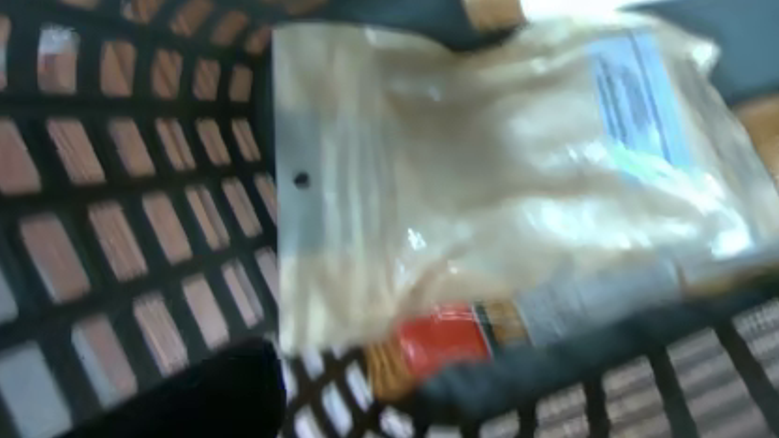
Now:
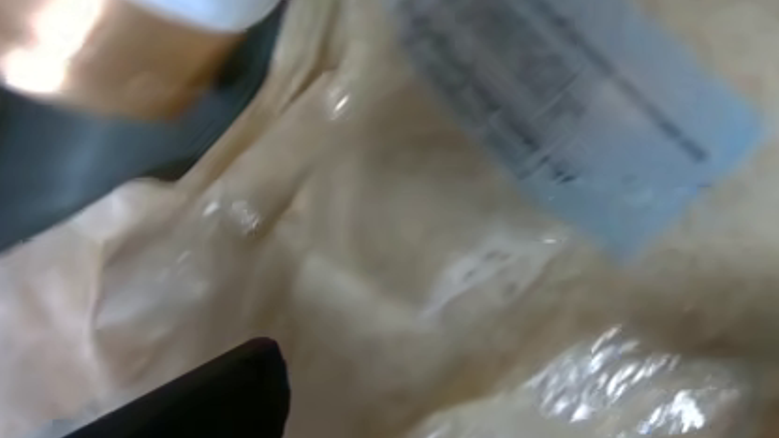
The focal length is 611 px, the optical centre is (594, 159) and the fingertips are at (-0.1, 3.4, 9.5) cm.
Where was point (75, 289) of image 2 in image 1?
[354, 60]
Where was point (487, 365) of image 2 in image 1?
[558, 191]
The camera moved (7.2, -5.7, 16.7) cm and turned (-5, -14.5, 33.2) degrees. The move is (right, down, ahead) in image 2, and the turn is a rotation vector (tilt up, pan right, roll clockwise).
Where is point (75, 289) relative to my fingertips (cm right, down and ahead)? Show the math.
In image 1: (354, 60)
Lens distortion: small
Without the rotation = (354, 60) rotated by (5, 14.5, -33.2) degrees = (483, 114)
Parallax in x = 483 - 75 = 408 px
Pixels from centre = 483 - 594 = -111 px
Depth = (focal length · move right - pixels from centre · move ahead) / parallax = (611 · 7.2 - (-111) · 16.7) / 408 = (4399.2 - (-1853.7)) / 408 = 6252.9 / 408 = 15.3 cm
Right of the camera ≈ -13.2 cm
Down from the camera ≈ 3.3 cm
Offset = (right, down, depth) - fingertips = (-13.2, 3.3, 15.3) - (-0.1, 3.4, 9.5) = (-13.1, -0.1, 5.8) cm
Between the fingers? no
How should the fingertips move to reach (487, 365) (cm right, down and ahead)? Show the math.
In image 1: (558, 191)
Lens distortion: small
Without the rotation = (558, 191) rotated by (5, 14.5, -33.2) degrees = (714, 111)
Parallax in y = 111 - 365 = -254 px
Pixels from centre = 111 - 159 = -48 px
Depth = (focal length · move down - pixels from centre · move ahead) / parallax = (611 · (-5.7) - (-48) · 16.7) / (-254) = (-3482.7 - (-801.6)) / (-254) = -2681.1 / (-254) = 10.6 cm
Right of the camera = (x - centre x) · depth / focal length = (487 - 594) · 10.6 / 611 = -1.9 cm
Down from the camera = (y - centre y) · depth / focal length = (365 - 159) · 10.6 / 611 = 3.6 cm
Offset = (right, down, depth) - fingertips = (-1.9, 3.6, 10.6) - (-0.1, 3.4, 9.5) = (-1.8, 0.2, 1.1) cm
Between the fingers? maybe
